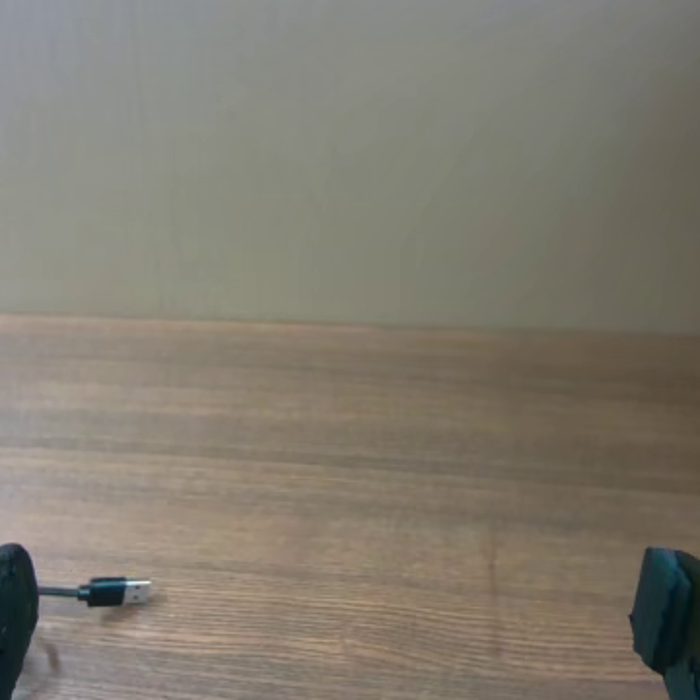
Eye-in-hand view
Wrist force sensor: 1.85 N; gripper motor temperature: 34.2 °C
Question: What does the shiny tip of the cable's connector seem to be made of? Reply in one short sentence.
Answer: The tip seems to be made of metal.

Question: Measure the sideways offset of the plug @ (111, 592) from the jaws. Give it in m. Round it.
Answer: 0.12 metres to the left

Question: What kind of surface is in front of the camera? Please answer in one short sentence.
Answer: It is a flat brown surface with a wood grain look.

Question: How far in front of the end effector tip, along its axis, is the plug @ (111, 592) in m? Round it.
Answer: 0.16 metres

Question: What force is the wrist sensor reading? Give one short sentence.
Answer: The wrist force sensor reads 1.85 N.

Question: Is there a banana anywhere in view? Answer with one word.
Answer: No

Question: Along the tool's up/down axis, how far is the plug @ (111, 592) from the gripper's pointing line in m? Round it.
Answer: 0.17 metres down

